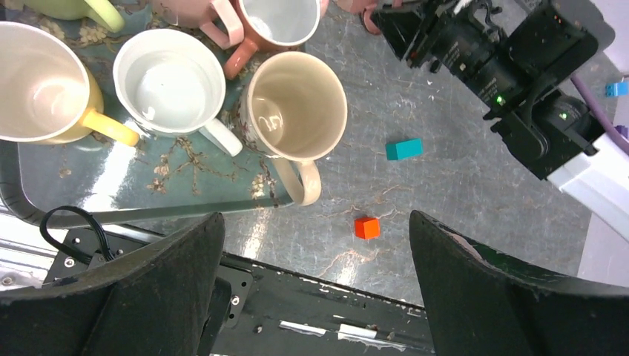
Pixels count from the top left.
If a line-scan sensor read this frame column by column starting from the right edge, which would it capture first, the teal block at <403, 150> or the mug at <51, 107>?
the teal block
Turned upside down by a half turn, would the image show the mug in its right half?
yes
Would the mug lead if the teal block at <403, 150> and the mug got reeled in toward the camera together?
yes
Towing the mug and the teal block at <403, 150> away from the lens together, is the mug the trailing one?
yes
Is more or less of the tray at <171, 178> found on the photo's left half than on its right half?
more
